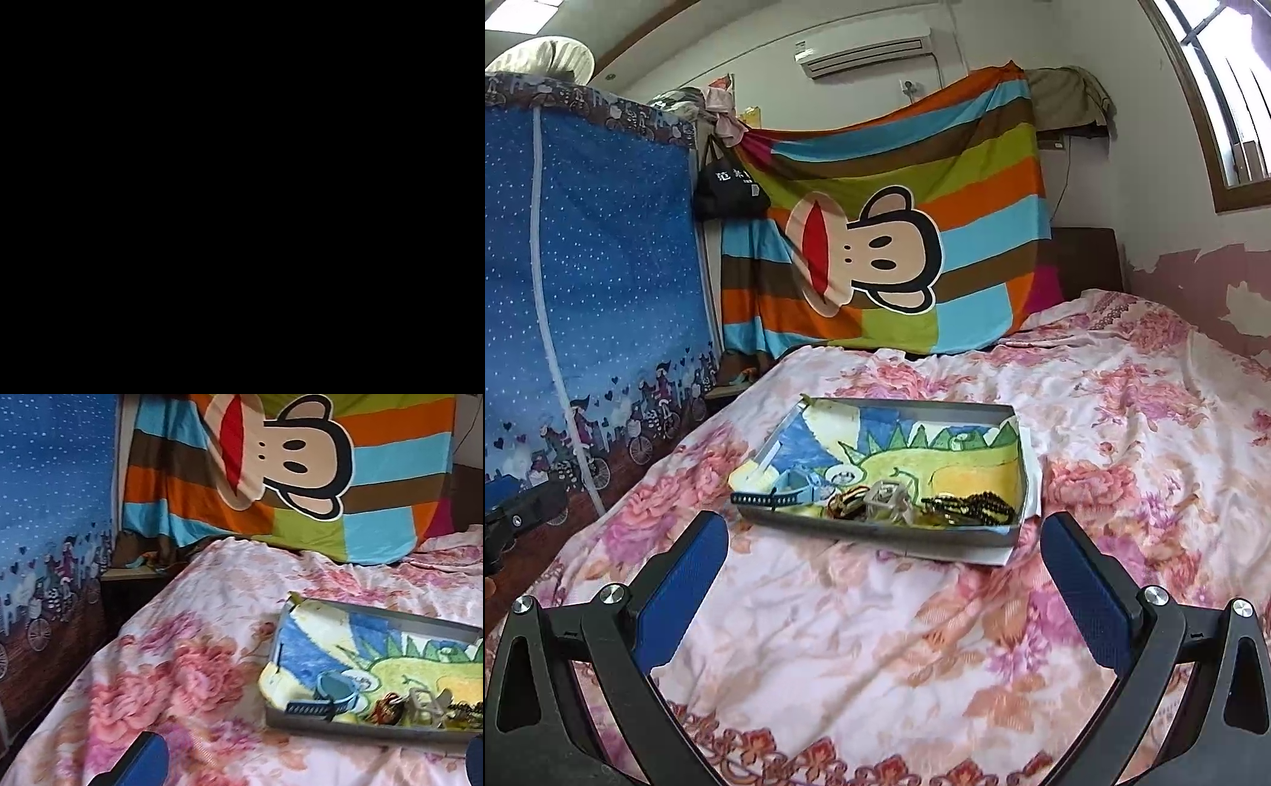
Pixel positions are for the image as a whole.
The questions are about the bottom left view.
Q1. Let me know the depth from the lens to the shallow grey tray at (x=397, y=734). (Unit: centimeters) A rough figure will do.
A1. about 35 cm

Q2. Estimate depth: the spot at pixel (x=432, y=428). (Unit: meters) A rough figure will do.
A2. about 1.42 m

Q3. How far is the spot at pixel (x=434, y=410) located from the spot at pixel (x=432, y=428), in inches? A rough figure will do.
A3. about 4 in

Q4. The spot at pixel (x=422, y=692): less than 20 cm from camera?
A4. no

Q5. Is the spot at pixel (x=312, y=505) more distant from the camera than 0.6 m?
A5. yes

